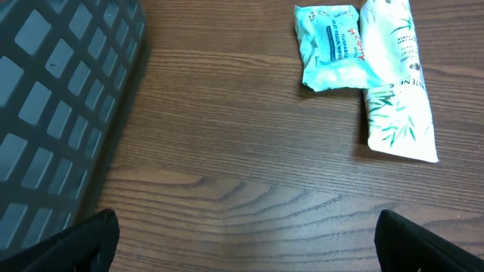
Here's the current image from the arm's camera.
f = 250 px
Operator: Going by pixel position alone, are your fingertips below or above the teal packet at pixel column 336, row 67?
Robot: The fingertips appear below the teal packet at pixel column 336, row 67 in the picture.
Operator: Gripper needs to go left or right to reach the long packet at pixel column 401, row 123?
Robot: Easy: right.
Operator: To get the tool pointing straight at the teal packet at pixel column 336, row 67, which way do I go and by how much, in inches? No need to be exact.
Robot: The offset is 4 inches right and 1 inch up.
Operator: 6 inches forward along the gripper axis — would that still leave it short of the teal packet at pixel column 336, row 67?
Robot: Yes.
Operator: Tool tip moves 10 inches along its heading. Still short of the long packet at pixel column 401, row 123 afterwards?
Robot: No.
